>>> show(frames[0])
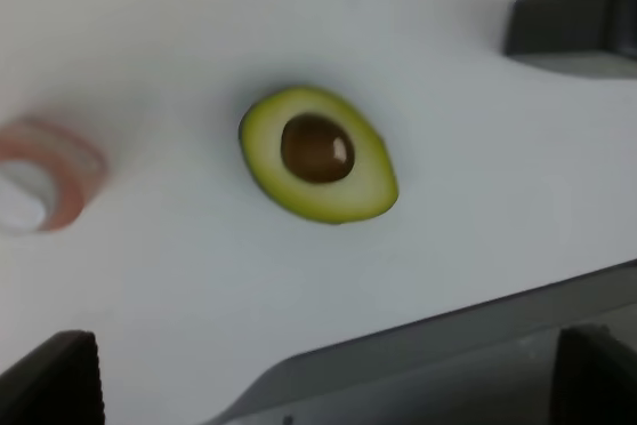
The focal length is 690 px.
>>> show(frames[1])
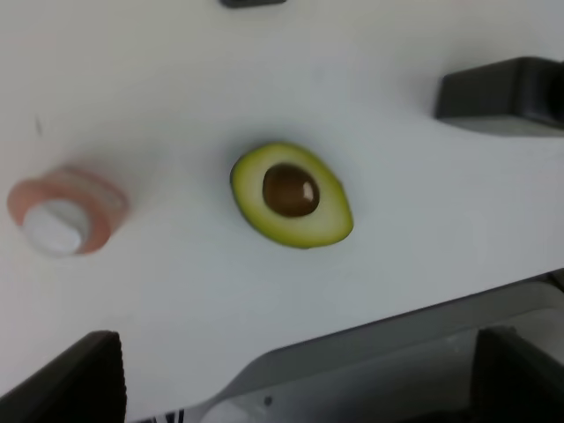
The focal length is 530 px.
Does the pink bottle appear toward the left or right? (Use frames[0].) left
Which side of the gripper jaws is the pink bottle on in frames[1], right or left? left
